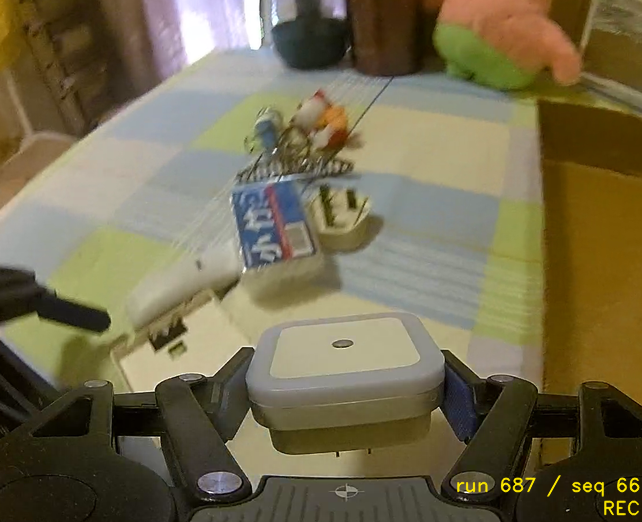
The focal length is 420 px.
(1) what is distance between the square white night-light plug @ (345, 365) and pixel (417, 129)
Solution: Looks like 38.7 cm.
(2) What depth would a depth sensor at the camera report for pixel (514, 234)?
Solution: It's 31.1 cm away.
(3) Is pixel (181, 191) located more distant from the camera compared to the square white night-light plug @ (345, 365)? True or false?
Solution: True.
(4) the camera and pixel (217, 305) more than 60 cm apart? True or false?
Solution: False.
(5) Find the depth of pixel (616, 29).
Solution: Estimated at 41.2 cm.
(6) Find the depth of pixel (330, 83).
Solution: I'd estimate 56.7 cm.
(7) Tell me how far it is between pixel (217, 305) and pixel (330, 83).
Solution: Best guess: 39.6 cm.
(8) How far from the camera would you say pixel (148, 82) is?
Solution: 199.0 cm from the camera.
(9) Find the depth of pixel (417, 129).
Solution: Looks like 44.7 cm.
